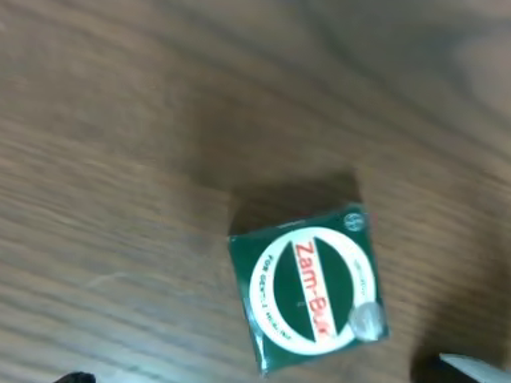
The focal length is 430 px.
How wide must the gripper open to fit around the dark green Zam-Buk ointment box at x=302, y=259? roughly 2.4 in
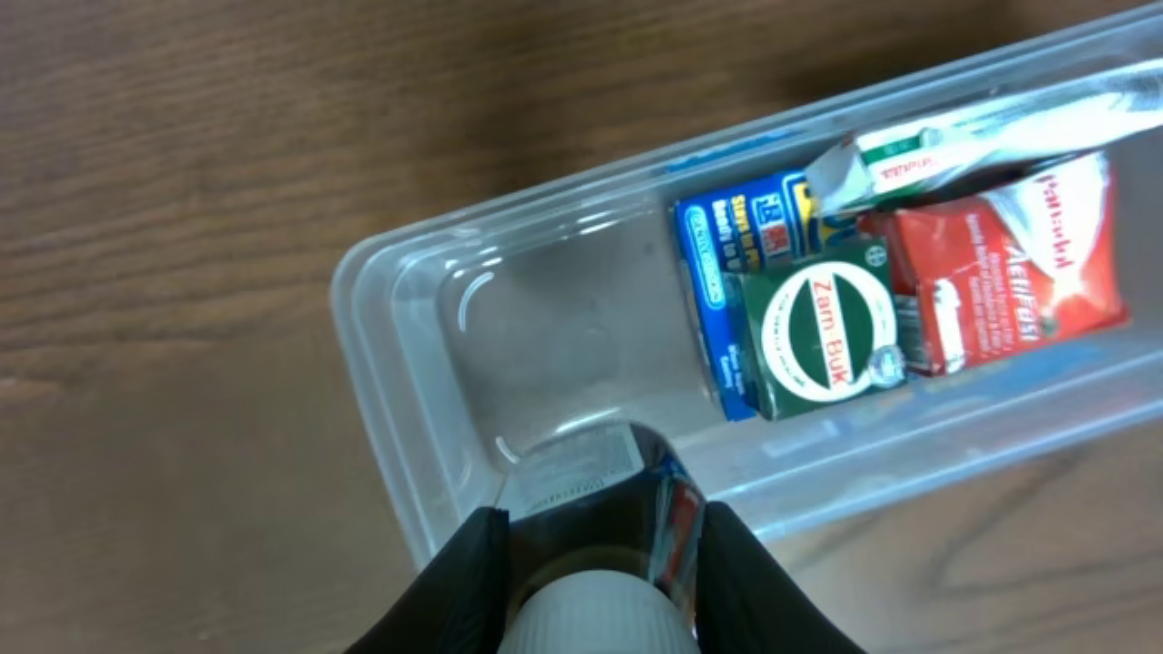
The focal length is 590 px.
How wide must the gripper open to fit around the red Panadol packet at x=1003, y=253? roughly 3.3 in
